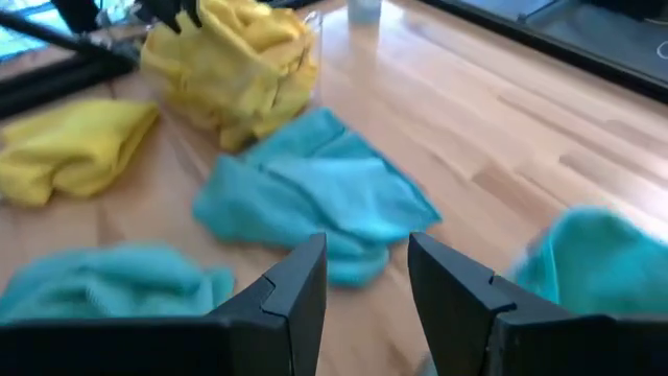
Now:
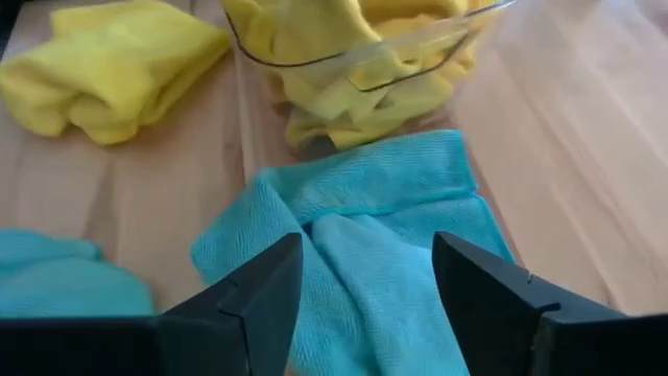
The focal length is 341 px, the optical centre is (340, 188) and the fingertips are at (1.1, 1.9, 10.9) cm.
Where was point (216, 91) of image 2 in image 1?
[161, 140]
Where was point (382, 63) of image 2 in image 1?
[268, 71]
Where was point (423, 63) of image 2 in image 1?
[289, 67]
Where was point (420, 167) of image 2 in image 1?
[312, 129]
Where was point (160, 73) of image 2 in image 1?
[122, 132]
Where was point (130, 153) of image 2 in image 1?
[112, 195]
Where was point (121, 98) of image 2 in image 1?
[103, 150]
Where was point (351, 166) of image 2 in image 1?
[272, 140]
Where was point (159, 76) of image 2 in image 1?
[122, 134]
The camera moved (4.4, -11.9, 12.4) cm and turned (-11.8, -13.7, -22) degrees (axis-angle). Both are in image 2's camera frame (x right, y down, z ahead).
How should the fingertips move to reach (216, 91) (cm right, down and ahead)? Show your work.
Same point in image 1: (161, 140)
Lens distortion: small
Corrected for the turn = (161, 140) rotated by (11.8, 13.7, 22) degrees = (288, 25)
Shift in x = 288 - 216 = 72 px
Pixels from centre = 288 - 340 = -52 px
Depth = (focal length * move right - pixels from centre * move ahead) / shift = (341 * 4.4 - (-52) * 12.4) / 72 = (1500.4 - (-644.8)) / 72 = 2145.2 / 72 = 29.8 cm
Right of the camera = (x - centre x) * depth / focal length = (216 - 340) * 29.8 / 341 = -10.8 cm
Down from the camera = (y - centre y) * depth / focal length = (91 - 188) * 29.8 / 341 = -8.5 cm
From the fingertips = (right, down, depth) - fingertips = (-10.8, -8.5, 29.8) - (1.1, 1.9, 10.9) = (-11.9, -10.4, 18.9) cm
Between the fingers? no
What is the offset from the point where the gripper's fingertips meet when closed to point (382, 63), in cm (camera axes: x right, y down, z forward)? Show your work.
Same point in image 1: (268, 71)
Lens distortion: small
Corrected for the turn = (268, 71) rotated by (11.8, 13.7, 22) degrees = (414, -17)
Shift in y = -17 - 63 = -80 px
Pixels from centre = -17 - 188 = -205 px
Depth = (focal length * move down - pixels from centre * move ahead) / shift = (341 * (-11.9) - (-205) * 12.4) / (-80) = (-4057.9 - (-2542)) / (-80) = -1515.9 / (-80) = 18.9 cm
Right of the camera = (x - centre x) * depth / focal length = (382 - 340) * 18.9 / 341 = 2.3 cm
Down from the camera = (y - centre y) * depth / focal length = (63 - 188) * 18.9 / 341 = -6.9 cm
From the fingertips = (right, down, depth) - fingertips = (2.3, -6.9, 18.9) - (1.1, 1.9, 10.9) = (1.2, -8.8, 8.0) cm
Between the fingers? no
